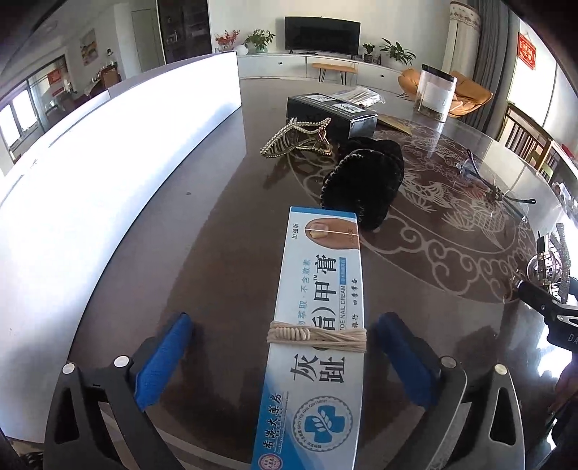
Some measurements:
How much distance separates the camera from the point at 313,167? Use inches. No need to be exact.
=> 7 inches
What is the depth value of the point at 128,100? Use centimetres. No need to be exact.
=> 10 centimetres
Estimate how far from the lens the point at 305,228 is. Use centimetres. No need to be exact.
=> 11 centimetres
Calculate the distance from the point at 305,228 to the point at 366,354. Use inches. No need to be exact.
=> 3 inches
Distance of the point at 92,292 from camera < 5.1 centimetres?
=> no
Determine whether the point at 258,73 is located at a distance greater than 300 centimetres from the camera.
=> no
